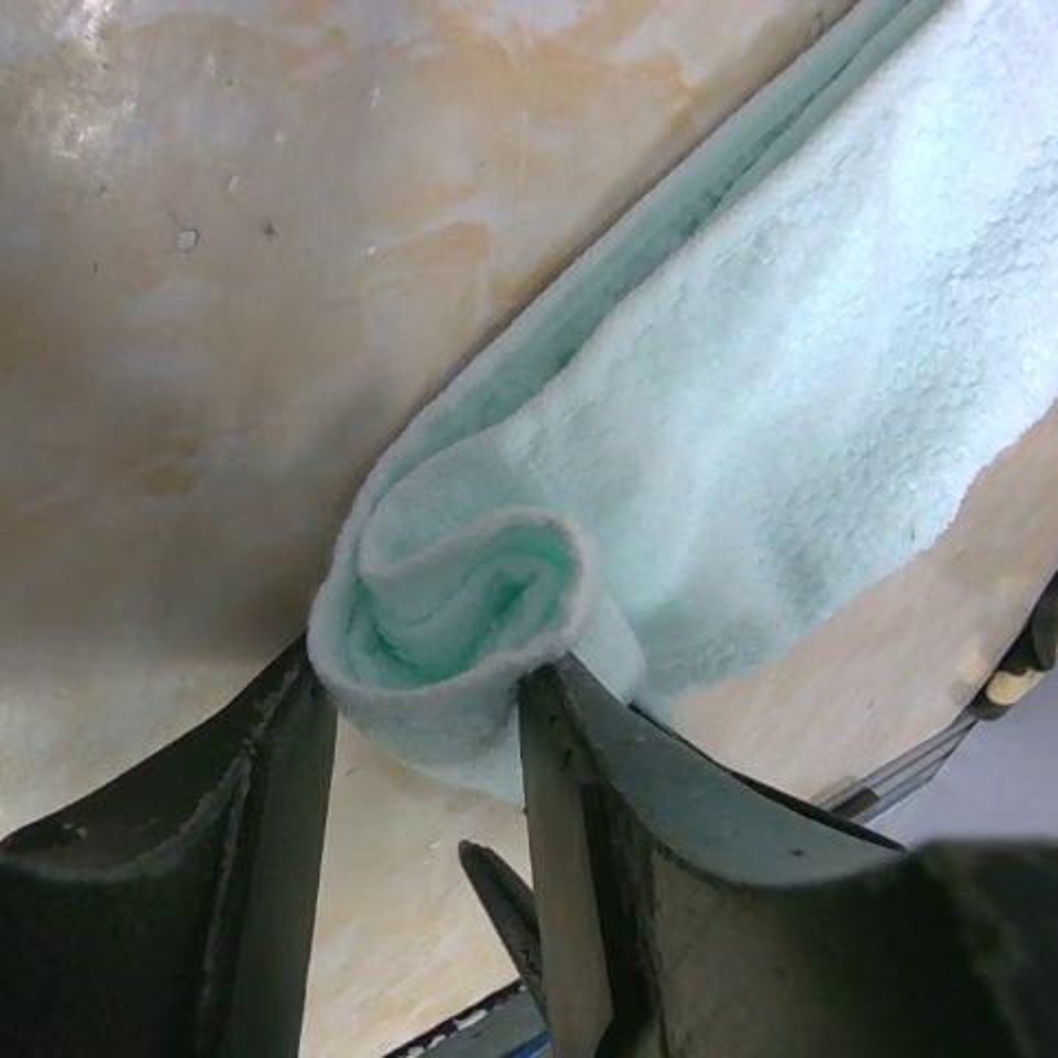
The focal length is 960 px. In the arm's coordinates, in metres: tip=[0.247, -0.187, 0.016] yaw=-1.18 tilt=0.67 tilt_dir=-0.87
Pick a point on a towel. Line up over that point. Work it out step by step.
Towel: pixel (706, 446)
Where the gripper would land: (421, 652)
Gap right in the image ≈ 0.058 m
Gap up in the image ≈ 0.017 m
Image right, in the arm's axes = (cos(yaw), sin(yaw)) = (cos(-1.18), sin(-1.18)) = (0.381, -0.925)
Image up, in the arm's axes = (-sin(yaw), cos(yaw)) = (0.925, 0.381)
Move = gap right * image right + gap up * image up = 0.058 * (0.381, -0.925) + 0.017 * (0.925, 0.381) = (0.038, -0.047) m
New position = tip + move = (0.247, -0.187) + (0.038, -0.047) = (0.285, -0.234) m
Length of the move = sqrt(0.038^2 + (-0.047)^2) = 0.060 m
Lined up to begin with (within 0.02 m)? 0.060 >= 0.02, so no
